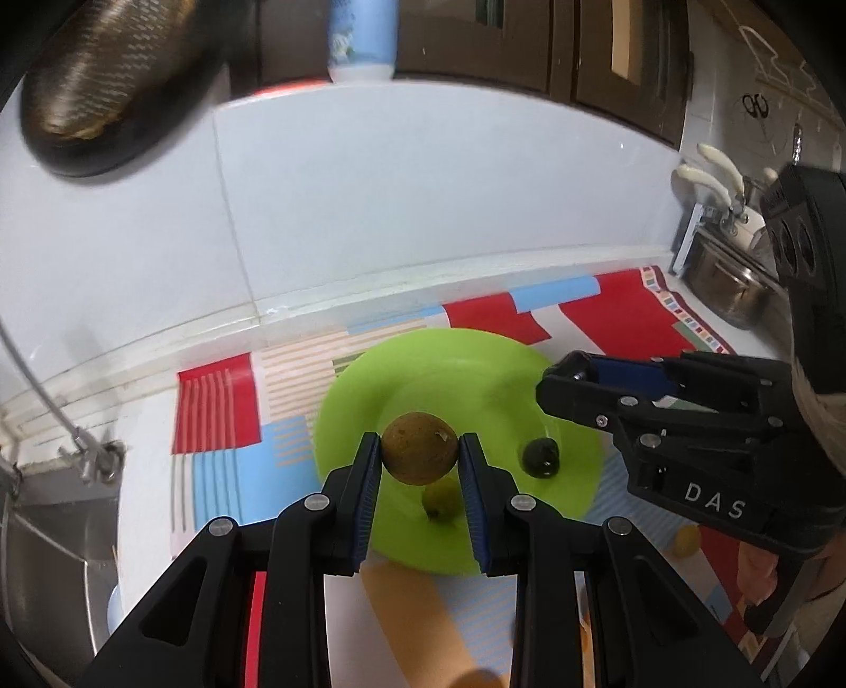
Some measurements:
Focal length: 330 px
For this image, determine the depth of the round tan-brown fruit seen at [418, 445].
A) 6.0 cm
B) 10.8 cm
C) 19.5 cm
B)

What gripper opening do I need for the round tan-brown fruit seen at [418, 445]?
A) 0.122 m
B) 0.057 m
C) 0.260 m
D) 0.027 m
D)

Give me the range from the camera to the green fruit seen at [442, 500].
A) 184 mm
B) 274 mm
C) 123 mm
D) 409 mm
A)

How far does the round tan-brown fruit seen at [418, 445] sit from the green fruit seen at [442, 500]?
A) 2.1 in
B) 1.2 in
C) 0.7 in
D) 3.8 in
D)

